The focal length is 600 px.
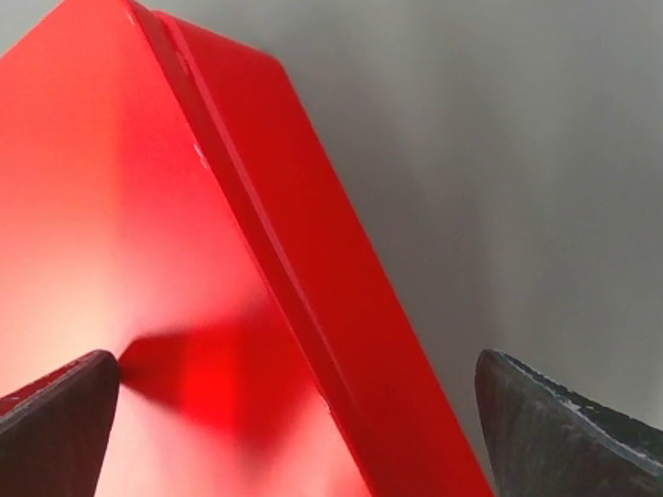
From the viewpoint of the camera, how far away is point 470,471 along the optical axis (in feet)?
0.54

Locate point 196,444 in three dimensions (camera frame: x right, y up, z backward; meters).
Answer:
(-0.032, -0.046, -0.138)

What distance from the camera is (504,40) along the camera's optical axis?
0.17 metres

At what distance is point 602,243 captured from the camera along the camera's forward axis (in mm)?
165

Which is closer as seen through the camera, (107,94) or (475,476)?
(107,94)

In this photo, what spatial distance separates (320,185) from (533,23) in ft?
0.24

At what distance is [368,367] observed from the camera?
14.6cm

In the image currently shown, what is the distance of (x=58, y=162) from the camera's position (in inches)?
5.87

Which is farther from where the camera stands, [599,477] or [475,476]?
[475,476]

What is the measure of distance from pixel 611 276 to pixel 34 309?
0.509ft

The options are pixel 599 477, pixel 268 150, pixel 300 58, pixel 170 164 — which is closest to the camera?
pixel 599 477

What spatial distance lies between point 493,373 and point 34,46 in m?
0.14

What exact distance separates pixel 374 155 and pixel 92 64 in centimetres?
8.8

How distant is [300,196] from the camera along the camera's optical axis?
0.16m

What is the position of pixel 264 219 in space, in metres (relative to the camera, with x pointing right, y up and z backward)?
(-0.016, 0.007, -0.139)

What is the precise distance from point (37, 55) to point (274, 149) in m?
0.06

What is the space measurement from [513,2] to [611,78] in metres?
0.04

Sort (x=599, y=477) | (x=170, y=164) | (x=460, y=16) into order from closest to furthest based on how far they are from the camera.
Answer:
(x=599, y=477), (x=170, y=164), (x=460, y=16)

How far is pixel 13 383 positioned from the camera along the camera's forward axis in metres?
0.16

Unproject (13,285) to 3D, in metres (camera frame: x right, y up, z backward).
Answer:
(-0.086, -0.010, -0.157)

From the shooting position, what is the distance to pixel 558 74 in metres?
0.17

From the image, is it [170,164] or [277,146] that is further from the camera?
[277,146]

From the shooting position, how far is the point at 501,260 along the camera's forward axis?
6.99 inches
